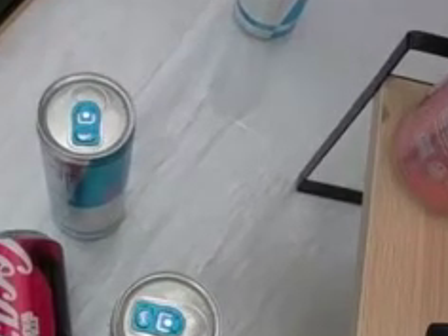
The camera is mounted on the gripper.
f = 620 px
Input: Judging by the image, which way, down or up, should the silver can at (x=88, y=118) go to reach the blue can at (x=274, y=0)?
Output: up
Input: To get to the blue can at (x=274, y=0), what vertical direction in the photo does the red cola can at (x=12, y=266) need to move in?
Output: up
Input: From what you can see, is the silver can at (x=88, y=118) too wide to fit between fingers opened to 3 inches? Yes or no?
Output: no
